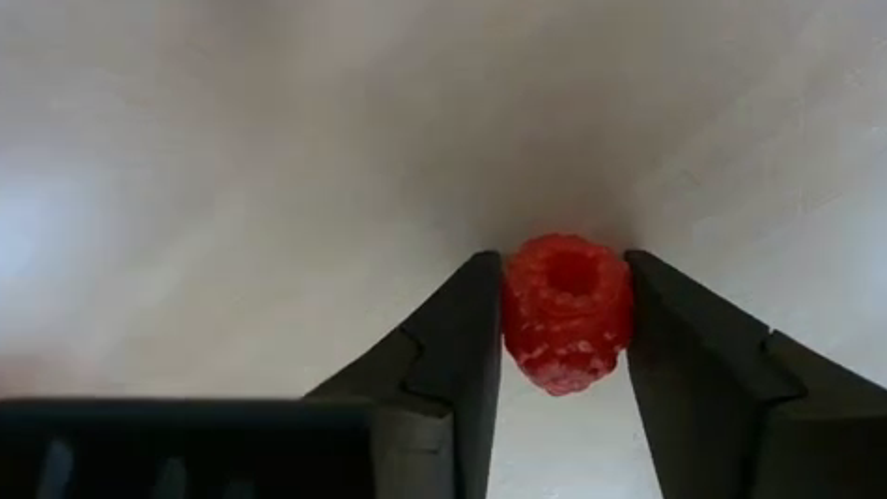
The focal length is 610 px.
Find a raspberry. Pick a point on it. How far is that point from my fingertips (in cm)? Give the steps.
Where the fingertips would meet: pixel (545, 276), depth ≈ 11.0 cm
Raspberry: pixel (568, 285), depth ≈ 9.6 cm
Ahead = object depth − fingertip depth = 9.6 − 11.0 = -1.4 cm
Right of the fingertips ≈ 0.2 cm
Down from the fingertips ≈ -0.1 cm
Total distance = √(ahead² + right² + down²) = √((-1.4)² + 0.2² + (-0.1)²) = 1.4 cm
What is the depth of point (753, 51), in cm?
9.9
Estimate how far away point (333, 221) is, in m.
0.112
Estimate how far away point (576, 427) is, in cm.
12.5
